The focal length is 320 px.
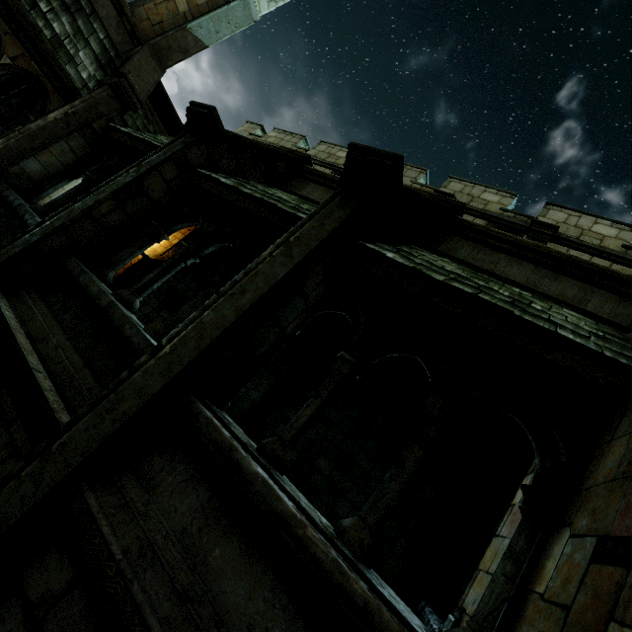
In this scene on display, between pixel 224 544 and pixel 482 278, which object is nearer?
pixel 224 544

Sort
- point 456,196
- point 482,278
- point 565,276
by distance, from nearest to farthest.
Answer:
point 482,278 → point 565,276 → point 456,196

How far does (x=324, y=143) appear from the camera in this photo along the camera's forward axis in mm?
13508

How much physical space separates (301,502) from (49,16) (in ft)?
30.8

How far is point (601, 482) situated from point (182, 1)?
12410 mm

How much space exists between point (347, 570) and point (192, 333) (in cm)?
218

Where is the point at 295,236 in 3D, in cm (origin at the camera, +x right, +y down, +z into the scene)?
(-22, -87, 345)

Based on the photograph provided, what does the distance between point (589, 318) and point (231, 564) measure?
4.52 metres

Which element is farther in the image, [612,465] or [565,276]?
[565,276]

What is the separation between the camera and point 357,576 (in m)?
1.99

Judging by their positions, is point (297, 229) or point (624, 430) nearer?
point (624, 430)

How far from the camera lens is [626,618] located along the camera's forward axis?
1.24 meters

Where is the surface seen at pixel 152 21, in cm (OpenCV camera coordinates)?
(-415, -749, 803)

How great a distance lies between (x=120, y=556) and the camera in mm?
2061

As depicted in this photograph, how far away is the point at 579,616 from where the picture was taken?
1.49 meters

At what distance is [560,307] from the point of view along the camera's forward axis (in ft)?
12.6

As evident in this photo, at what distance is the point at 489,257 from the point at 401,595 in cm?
550

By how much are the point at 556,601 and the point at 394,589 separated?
14.3ft

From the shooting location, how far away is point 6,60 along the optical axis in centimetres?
587

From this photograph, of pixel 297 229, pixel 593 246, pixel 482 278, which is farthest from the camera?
pixel 593 246

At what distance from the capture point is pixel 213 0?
28.8 ft

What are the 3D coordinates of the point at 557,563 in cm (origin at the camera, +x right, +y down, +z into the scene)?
(148, 151, 193)

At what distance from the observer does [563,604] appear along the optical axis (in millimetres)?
1646
